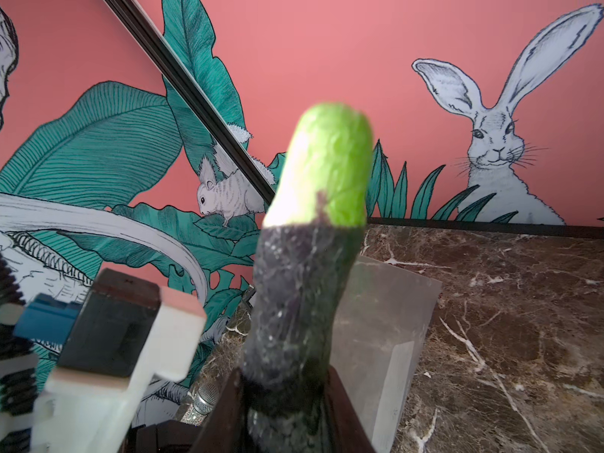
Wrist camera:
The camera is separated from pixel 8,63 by 0.369 m.
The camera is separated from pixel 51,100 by 0.408 m.
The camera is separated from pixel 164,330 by 0.094 m.
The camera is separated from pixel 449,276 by 0.459 m.
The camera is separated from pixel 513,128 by 0.377 m.
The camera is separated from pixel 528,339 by 0.364 m.
